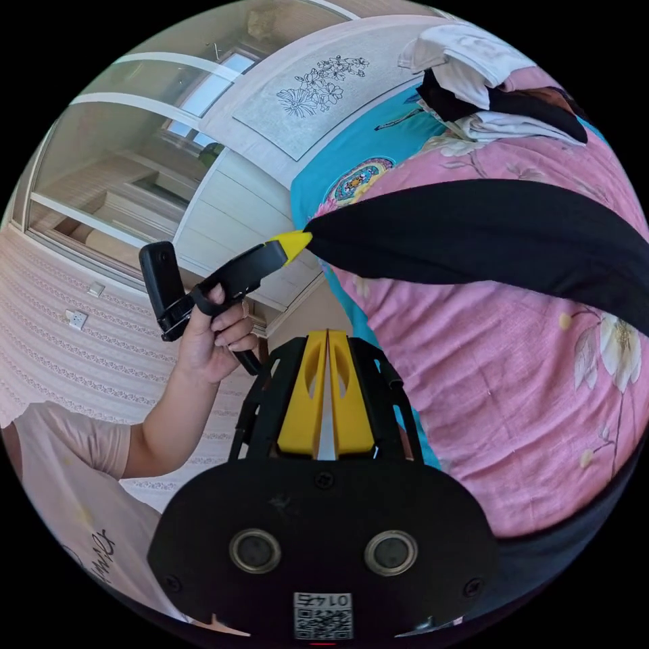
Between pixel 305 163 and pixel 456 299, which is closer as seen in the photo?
pixel 456 299

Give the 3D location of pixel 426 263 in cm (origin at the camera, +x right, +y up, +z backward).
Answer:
(9.3, 6.4, -15.5)

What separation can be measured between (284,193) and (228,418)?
111.6 cm

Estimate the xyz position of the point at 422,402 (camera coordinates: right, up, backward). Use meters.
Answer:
(0.079, -0.058, -0.139)

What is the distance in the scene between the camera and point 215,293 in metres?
0.150

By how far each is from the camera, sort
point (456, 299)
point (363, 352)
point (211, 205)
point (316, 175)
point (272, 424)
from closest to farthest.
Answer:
point (272, 424) → point (363, 352) → point (456, 299) → point (316, 175) → point (211, 205)

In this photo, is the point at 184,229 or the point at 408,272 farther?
the point at 184,229

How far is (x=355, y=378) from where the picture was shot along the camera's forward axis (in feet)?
0.275

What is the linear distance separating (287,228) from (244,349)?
884mm

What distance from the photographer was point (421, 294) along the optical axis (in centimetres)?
15.8

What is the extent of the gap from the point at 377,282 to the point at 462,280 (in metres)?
0.089

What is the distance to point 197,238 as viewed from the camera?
0.770 m

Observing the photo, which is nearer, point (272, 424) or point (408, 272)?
point (272, 424)

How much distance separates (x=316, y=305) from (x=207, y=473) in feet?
3.780

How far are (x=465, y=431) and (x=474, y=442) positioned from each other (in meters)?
0.011

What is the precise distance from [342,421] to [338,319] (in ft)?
3.168

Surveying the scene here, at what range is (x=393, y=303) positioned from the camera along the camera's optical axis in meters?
0.179

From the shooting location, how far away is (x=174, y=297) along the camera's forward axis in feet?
0.547

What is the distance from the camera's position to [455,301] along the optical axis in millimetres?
134

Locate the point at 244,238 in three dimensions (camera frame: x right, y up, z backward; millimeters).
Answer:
(-426, 487, -859)

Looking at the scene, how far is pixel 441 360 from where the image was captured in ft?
0.440

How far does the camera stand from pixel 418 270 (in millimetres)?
160

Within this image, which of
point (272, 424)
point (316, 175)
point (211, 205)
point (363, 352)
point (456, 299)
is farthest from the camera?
point (211, 205)
